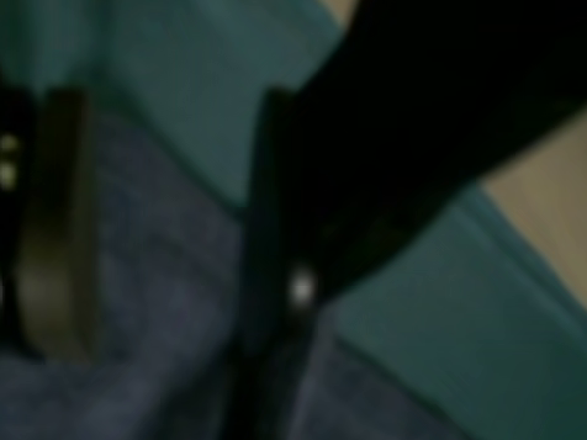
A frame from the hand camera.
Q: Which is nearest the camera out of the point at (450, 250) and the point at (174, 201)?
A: point at (174, 201)
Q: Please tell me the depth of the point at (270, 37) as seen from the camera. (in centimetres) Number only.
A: 28.4
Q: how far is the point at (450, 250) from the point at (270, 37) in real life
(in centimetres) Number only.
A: 14.1
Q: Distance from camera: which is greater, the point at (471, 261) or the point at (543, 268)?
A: point at (543, 268)
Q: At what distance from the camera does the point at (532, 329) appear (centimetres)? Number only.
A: 37.1
